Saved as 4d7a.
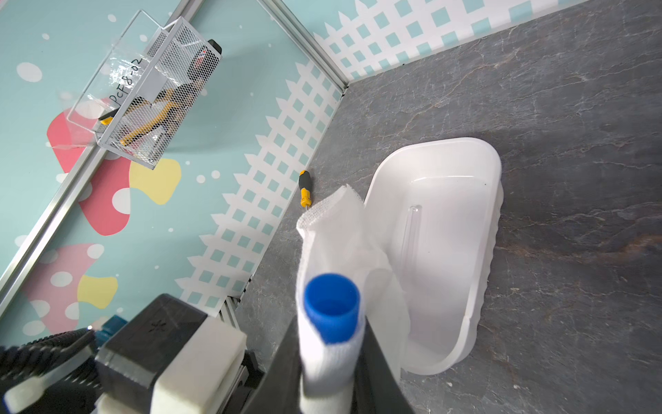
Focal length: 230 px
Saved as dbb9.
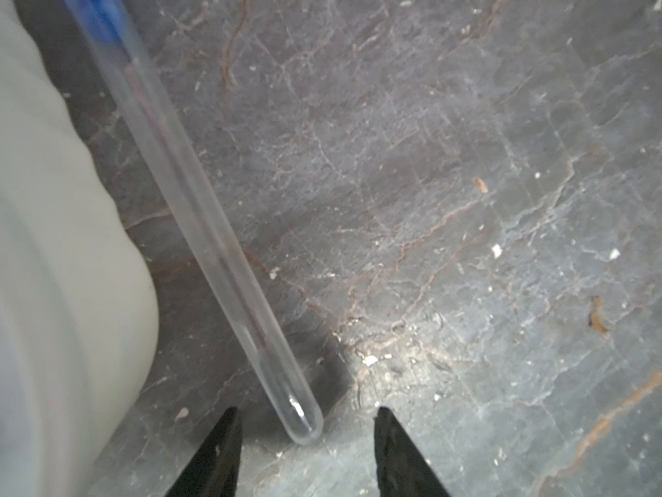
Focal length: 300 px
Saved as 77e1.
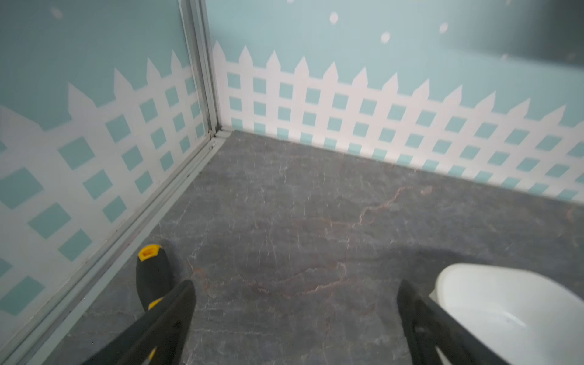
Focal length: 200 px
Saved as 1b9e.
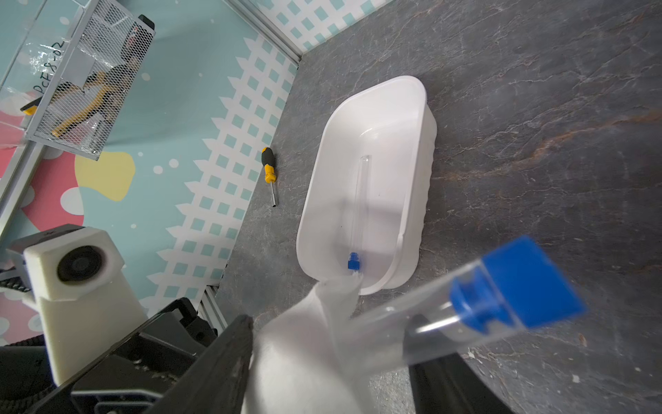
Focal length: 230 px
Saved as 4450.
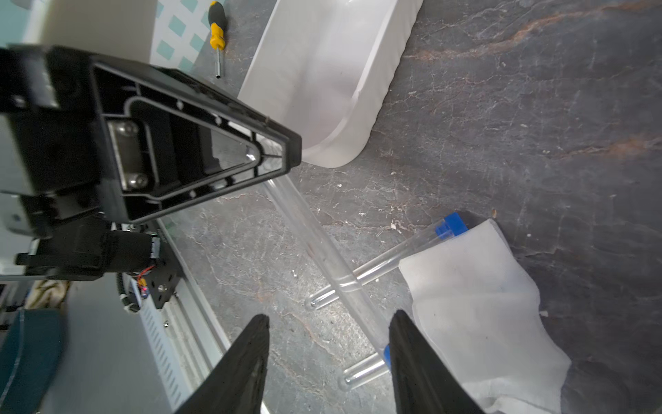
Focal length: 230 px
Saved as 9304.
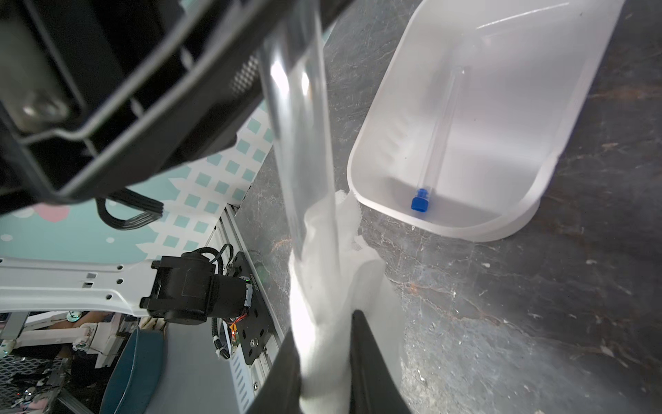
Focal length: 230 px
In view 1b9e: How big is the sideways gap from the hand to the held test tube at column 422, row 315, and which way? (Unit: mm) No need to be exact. right: 30 millimetres
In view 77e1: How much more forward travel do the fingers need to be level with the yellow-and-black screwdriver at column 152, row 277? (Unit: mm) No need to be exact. 79 millimetres
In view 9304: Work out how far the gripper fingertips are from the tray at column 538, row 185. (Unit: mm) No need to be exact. 141 millimetres
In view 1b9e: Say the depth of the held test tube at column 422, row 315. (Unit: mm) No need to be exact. 73 millimetres
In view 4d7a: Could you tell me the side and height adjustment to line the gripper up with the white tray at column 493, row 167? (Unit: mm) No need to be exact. right: 172 millimetres, up: 9 millimetres
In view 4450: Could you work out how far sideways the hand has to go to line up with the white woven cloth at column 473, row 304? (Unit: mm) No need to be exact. right: 107 millimetres
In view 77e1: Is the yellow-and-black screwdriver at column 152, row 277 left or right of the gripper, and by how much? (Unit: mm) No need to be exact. left: 145 millimetres
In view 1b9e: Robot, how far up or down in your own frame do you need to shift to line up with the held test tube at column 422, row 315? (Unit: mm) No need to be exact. up: 25 millimetres
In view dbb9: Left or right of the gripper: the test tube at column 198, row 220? left
